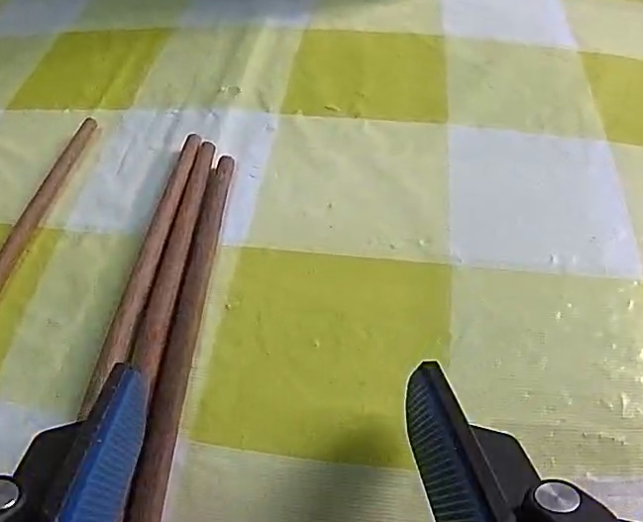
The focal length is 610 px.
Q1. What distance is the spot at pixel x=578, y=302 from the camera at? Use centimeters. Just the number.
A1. 15.3

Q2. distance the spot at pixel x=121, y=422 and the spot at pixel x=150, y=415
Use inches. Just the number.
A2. 1.2

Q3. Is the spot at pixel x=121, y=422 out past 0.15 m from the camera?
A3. no

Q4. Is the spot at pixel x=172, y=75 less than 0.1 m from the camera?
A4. no

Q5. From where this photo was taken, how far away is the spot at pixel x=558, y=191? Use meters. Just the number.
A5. 0.178

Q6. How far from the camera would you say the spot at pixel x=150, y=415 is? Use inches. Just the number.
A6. 5.3

